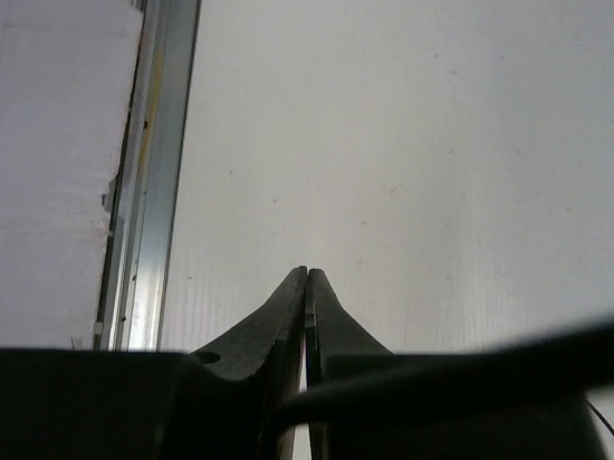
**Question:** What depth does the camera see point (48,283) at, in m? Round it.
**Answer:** around 0.30 m

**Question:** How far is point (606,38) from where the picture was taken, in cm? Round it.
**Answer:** around 36 cm

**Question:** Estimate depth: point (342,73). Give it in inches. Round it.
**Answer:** around 13 in

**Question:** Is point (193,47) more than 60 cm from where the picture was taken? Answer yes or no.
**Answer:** no

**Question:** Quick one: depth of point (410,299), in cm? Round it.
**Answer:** around 31 cm

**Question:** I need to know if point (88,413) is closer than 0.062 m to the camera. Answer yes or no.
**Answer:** yes

